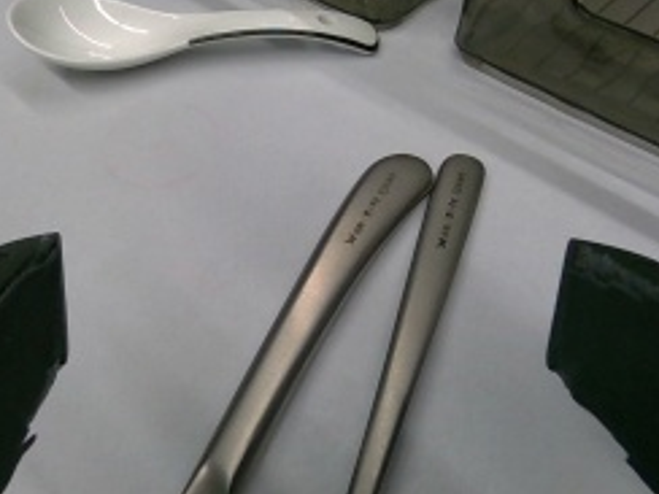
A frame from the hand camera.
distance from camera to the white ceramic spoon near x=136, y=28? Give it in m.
approximately 0.208 metres
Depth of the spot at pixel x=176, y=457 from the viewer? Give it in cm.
approximately 12.9 centimetres
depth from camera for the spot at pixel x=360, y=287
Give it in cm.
approximately 15.6 centimetres
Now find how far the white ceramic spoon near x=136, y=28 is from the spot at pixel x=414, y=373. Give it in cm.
approximately 15.9 centimetres
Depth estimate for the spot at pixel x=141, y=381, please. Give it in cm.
approximately 13.9 centimetres
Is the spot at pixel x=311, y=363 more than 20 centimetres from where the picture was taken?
no
